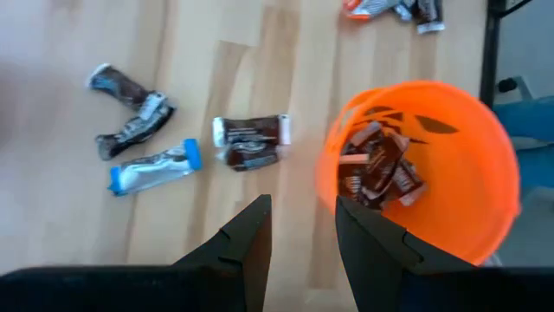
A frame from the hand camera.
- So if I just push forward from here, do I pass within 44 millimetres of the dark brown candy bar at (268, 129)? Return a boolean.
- True
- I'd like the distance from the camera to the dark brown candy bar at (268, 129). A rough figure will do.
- I'd estimate 294 millimetres.
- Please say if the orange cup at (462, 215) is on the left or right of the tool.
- Right, that's it.
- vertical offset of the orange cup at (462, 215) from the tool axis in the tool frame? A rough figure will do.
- Estimate: 71 millimetres down.
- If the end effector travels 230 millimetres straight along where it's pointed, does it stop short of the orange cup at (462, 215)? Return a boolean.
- False
